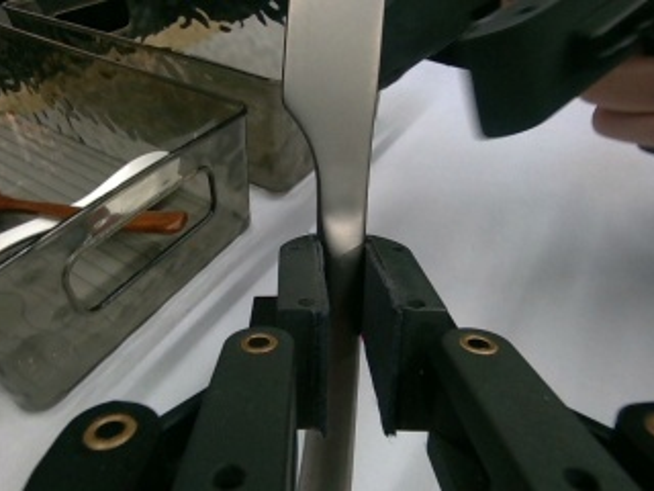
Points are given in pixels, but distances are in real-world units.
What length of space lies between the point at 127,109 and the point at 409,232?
0.192m

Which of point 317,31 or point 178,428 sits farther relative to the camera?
point 317,31

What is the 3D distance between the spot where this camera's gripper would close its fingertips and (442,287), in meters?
0.148

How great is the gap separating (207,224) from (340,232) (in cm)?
14.2

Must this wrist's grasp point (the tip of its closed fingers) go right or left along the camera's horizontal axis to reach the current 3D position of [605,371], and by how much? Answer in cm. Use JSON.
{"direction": "right", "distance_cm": 13.0}

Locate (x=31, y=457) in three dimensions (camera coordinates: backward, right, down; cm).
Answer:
(-16.5, -11.5, 8.2)

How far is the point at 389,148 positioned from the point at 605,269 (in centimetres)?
16.5

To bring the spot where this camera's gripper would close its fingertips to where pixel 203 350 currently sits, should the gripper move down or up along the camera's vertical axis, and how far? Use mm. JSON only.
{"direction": "down", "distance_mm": 42}

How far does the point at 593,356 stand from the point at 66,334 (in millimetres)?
240

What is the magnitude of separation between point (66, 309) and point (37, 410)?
4.9cm

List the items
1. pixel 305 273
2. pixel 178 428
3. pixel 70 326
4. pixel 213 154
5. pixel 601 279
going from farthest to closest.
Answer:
1. pixel 601 279
2. pixel 213 154
3. pixel 70 326
4. pixel 305 273
5. pixel 178 428

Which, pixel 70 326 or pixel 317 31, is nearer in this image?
pixel 317 31

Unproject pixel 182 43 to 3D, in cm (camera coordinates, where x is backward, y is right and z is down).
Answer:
(-44.7, -14.9, -20.7)

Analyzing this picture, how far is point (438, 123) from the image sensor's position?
0.380 metres

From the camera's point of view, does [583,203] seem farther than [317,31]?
Yes

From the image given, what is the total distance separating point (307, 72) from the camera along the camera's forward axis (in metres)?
0.088

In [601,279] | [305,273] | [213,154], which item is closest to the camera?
[305,273]

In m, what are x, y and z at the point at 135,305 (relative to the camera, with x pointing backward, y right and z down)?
(-0.200, -0.089, 0.028)

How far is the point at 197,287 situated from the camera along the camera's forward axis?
23.2cm

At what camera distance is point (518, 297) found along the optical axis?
24.7 cm

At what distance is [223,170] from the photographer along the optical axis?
0.220 meters

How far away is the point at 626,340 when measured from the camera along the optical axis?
23.3 cm

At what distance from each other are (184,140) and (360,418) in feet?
0.595

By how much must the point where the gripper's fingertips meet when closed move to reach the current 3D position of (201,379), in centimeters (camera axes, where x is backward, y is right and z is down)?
(-8.1, -5.9, 5.2)

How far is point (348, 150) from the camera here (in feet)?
0.309

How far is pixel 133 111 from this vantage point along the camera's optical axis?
0.268m

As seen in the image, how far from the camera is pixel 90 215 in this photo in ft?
0.514
